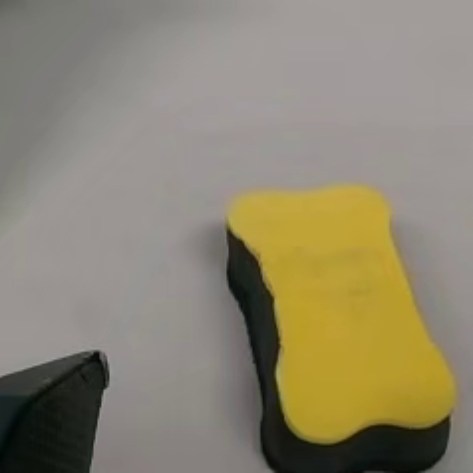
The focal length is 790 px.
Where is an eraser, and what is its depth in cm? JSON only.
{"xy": [338, 332], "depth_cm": 15.4}
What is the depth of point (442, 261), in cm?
19.3
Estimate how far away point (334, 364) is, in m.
0.149
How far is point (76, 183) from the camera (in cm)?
20.2
